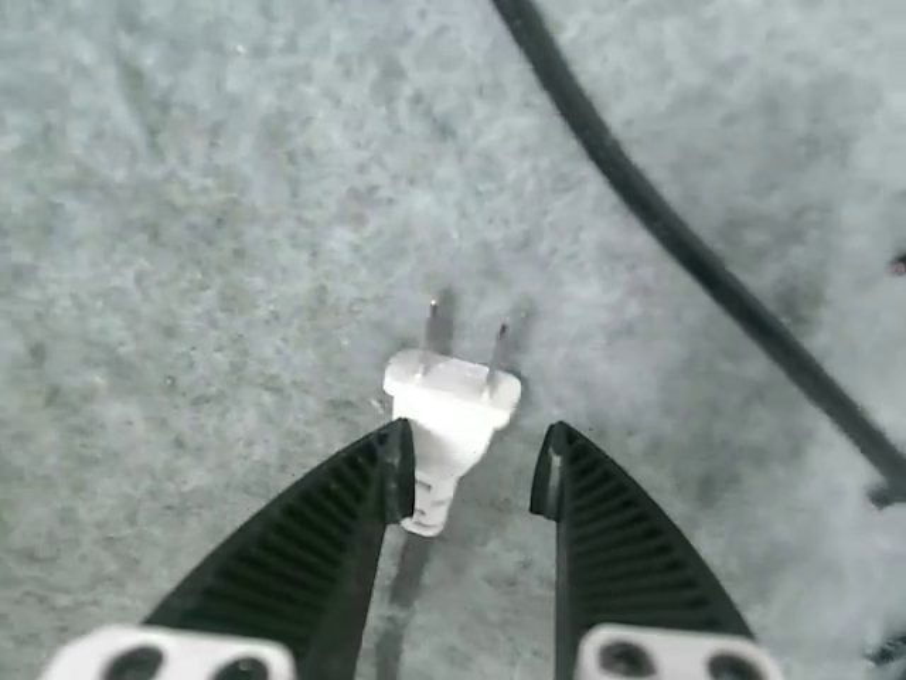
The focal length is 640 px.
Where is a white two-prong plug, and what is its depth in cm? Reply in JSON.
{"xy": [457, 403], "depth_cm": 12.0}
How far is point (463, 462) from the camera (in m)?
0.125
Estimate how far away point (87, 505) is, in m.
0.136
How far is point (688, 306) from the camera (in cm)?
12.3
